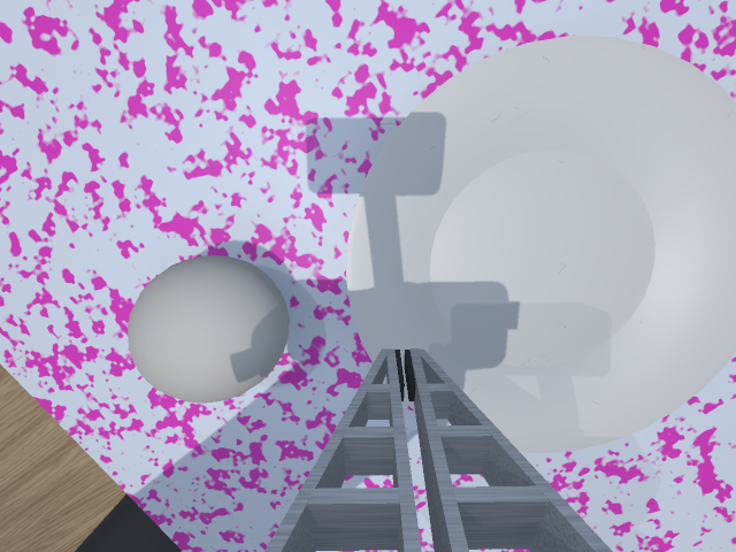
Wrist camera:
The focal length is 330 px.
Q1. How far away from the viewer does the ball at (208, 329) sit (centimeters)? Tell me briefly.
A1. 12.2 cm or so.

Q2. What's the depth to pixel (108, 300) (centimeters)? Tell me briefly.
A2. Its depth is about 18.8 cm.

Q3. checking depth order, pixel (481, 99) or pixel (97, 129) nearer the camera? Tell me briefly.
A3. Looks like pixel (481, 99).

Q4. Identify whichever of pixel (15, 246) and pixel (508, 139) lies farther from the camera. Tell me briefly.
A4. The more distant is pixel (15, 246).

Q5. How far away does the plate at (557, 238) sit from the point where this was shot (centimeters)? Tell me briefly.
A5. Somewhere near 16.7 cm.

